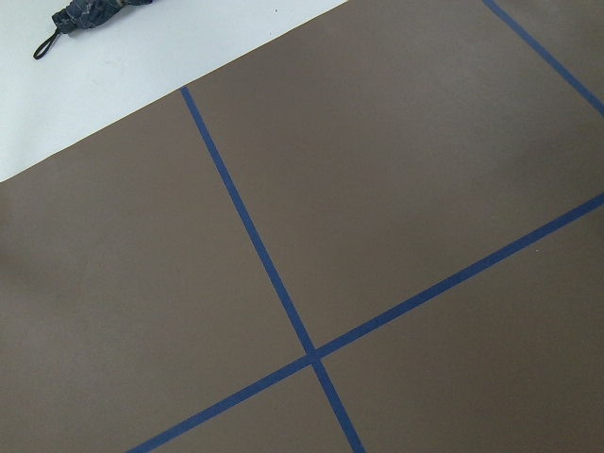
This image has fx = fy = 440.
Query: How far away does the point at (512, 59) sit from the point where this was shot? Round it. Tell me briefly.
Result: The point at (512, 59) has a depth from the camera of 0.51 m.
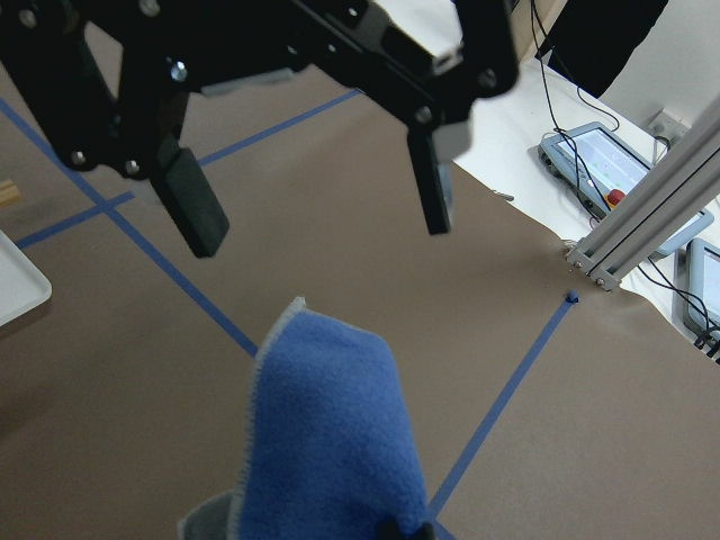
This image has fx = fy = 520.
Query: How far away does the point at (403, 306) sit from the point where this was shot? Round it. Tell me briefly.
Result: The point at (403, 306) has a depth from the camera of 0.53 m.
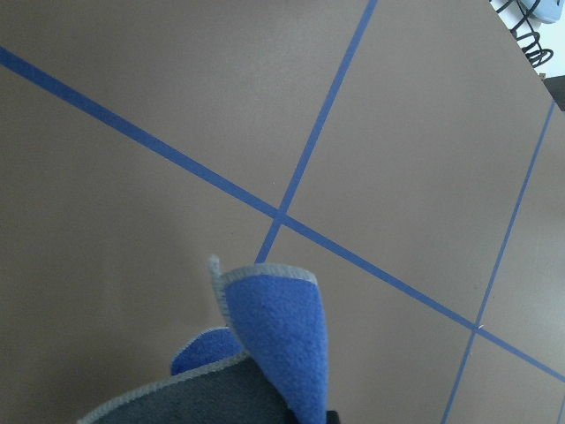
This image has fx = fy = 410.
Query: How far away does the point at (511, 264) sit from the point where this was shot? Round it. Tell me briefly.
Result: The point at (511, 264) has a depth from the camera of 0.65 m.
